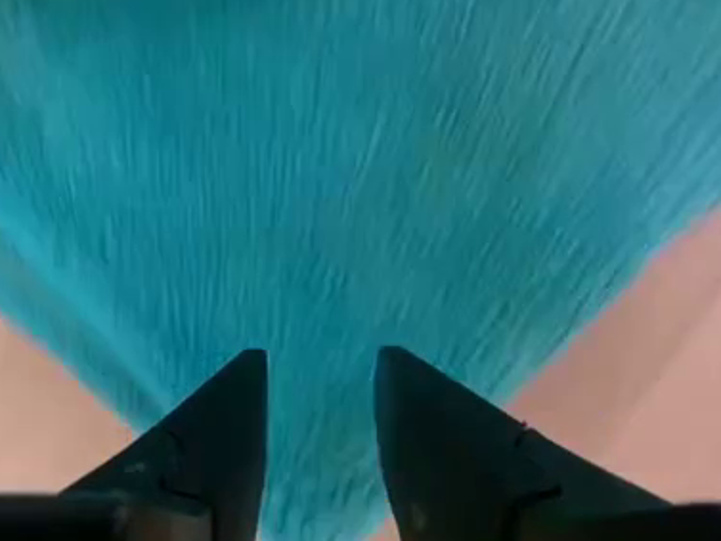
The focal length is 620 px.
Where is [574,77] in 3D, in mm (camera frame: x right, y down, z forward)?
(46, -42, 143)

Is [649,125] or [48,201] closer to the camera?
[48,201]

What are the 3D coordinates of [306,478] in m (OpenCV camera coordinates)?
(-0.012, 0.047, 0.140)

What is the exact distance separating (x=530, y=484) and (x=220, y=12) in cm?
10.6

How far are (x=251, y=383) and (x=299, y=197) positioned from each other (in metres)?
0.06

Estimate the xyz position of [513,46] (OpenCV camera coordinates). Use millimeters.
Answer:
(32, -48, 139)

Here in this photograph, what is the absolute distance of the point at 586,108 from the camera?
144mm

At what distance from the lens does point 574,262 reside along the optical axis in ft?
0.49

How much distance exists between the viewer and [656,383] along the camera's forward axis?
0.515ft

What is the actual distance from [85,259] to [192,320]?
26mm

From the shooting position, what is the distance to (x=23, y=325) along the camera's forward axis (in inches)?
4.88

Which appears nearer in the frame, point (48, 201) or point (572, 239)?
point (48, 201)

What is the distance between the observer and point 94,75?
120 millimetres

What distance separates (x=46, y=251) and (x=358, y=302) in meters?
0.07

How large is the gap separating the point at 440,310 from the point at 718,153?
2.86 inches

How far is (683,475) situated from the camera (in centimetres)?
16.2

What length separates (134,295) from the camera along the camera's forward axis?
0.13 metres

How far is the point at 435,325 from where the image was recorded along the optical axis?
142 millimetres

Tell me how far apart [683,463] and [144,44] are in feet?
0.52

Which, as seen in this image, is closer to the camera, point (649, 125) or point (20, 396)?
point (20, 396)

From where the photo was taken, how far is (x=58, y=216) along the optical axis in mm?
122
